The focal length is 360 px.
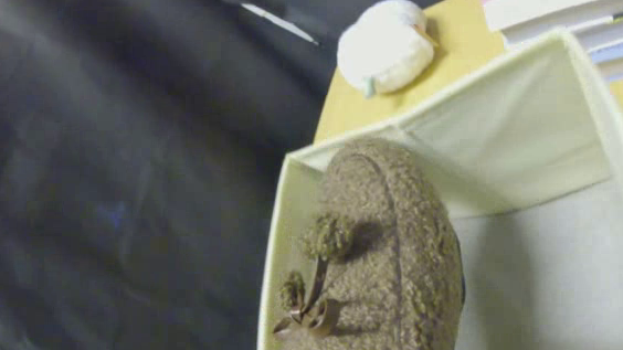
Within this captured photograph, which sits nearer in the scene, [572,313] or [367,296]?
[367,296]

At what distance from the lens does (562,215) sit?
0.693 ft

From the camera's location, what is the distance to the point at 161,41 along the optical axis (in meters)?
0.618

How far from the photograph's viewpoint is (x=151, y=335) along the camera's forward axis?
48.1cm

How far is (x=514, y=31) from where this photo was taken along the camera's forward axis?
0.246m

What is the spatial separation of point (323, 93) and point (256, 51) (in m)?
0.184

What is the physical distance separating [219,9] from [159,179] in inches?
16.92

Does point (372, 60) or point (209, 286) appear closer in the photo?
point (372, 60)

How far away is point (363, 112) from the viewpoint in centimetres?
54.0

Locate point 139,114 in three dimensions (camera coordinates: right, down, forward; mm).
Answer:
(-302, -130, 568)

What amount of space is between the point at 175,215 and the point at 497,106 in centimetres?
52.7

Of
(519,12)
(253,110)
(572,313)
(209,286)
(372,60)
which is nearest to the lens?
(572,313)

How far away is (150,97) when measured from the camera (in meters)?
0.586

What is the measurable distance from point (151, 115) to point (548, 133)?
590mm

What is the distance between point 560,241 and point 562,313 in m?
0.060

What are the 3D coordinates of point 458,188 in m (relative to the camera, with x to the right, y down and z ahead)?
(0.096, 0.008, 0.225)

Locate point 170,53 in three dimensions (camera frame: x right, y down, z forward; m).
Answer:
(-0.285, -0.271, 0.623)

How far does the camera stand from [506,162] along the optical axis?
7.48 inches

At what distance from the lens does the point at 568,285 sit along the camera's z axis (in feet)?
0.620

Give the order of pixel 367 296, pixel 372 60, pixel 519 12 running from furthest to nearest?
pixel 372 60, pixel 519 12, pixel 367 296

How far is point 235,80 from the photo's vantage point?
0.685 metres

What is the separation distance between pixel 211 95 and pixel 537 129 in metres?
0.596

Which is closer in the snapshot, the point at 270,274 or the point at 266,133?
the point at 270,274
